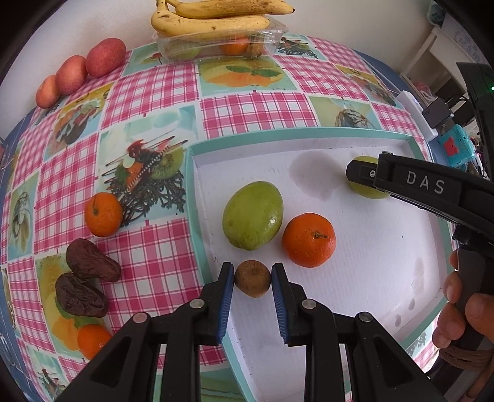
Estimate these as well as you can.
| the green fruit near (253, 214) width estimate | 1.7 inches. |
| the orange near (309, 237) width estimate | 1.5 inches. |
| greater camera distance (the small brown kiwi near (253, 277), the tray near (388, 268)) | The tray. |
